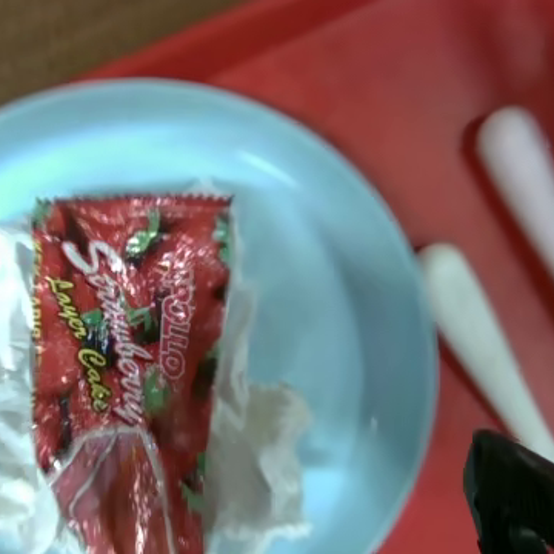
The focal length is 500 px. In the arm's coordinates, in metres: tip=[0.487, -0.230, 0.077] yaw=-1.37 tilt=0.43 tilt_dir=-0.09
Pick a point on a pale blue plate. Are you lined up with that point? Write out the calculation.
Pale blue plate: pixel (333, 263)
Spot straight below the gripper: (203, 394)
Gap right in the image ≈ 0.047 m
Gap up in the image ≈ 0.035 m
Image right, in the arm's axes = (cos(yaw), sin(yaw)) = (cos(-1.37), sin(-1.37)) = (0.199, -0.980)
Image up, in the arm's axes = (-sin(yaw), cos(yaw)) = (0.980, 0.199)
Move = gap right × image right + gap up × image up = 0.047 × (0.199, -0.980) + 0.035 × (0.980, 0.199) = (0.044, -0.039) m
New position = tip + move = (0.487, -0.230) + (0.044, -0.039) = (0.531, -0.269) m
Length of the move = √(0.044² + (-0.039)²) = 0.059 m
Lined up (within 0.02 m)? 0.059 ≥ 0.02, so no
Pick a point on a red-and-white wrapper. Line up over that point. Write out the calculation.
Red-and-white wrapper: pixel (125, 354)
Spot straight below the gripper: (203, 394)
Gap right in the image ≈ -0.021 m
Gap up in the image ≈ 0.010 m
Image right, in the arm's axes = (cos(yaw), sin(yaw)) = (cos(-1.37), sin(-1.37)) = (0.199, -0.980)
Image up, in the arm's axes = (-sin(yaw), cos(yaw)) = (0.980, 0.199)
Move = gap right × image right + gap up × image up = -0.021 × (0.199, -0.980) + 0.010 × (0.980, 0.199) = (0.006, 0.023) m
New position = tip + move = (0.487, -0.230) + (0.006, 0.023) = (0.493, -0.207) m
Length of the move = √(0.006² + 0.023²) = 0.024 m
Lined up to begin with (within 0.02 m)? 0.024 ≥ 0.02, so no
